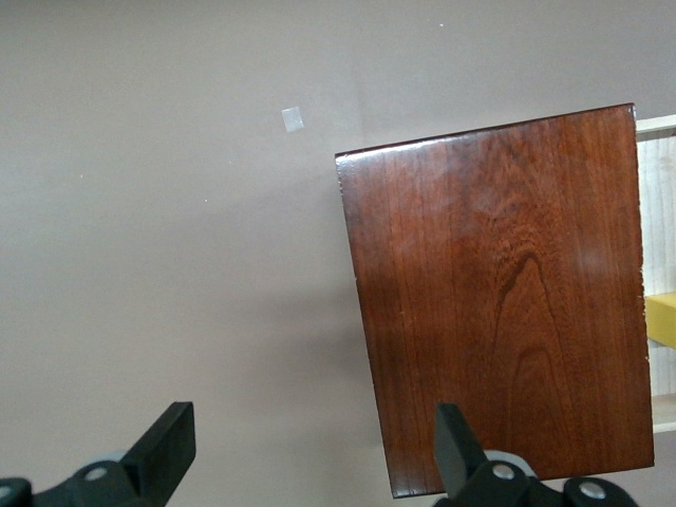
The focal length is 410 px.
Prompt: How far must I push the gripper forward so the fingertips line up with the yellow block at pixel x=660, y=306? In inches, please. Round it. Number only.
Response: 11

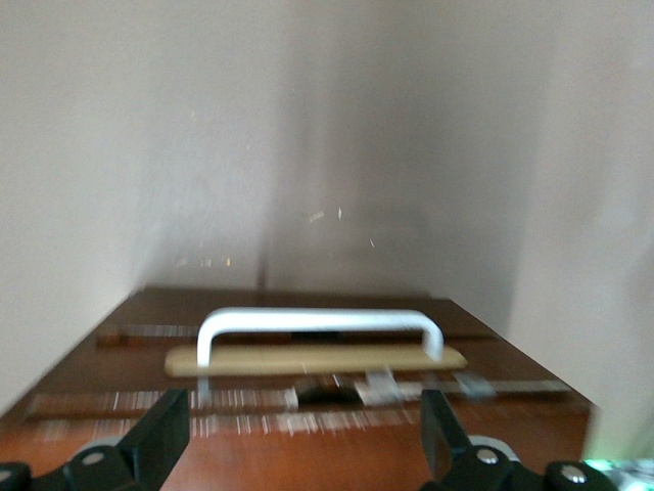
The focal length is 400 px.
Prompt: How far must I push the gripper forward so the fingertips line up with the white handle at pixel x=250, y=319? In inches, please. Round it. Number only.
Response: 4

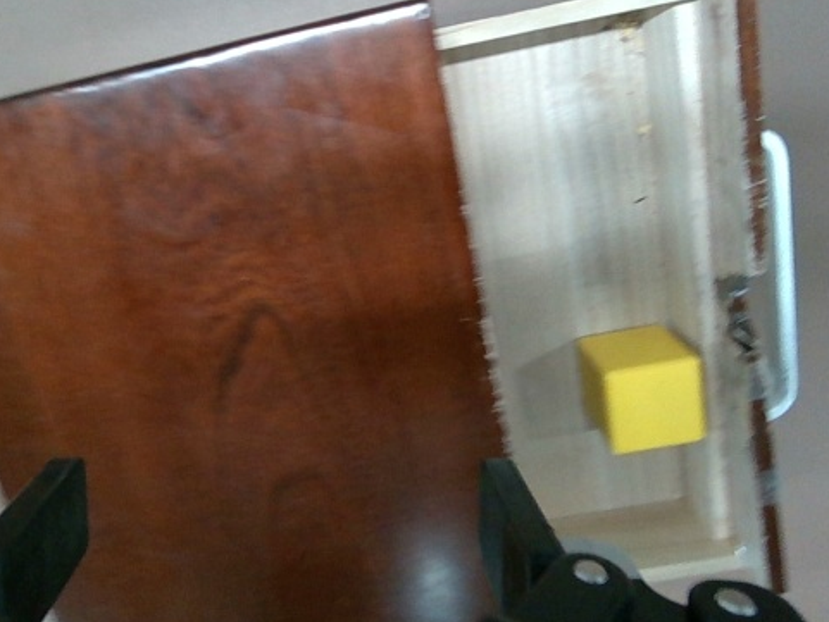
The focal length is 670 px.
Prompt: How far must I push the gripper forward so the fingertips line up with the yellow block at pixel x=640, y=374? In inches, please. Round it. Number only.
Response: 7

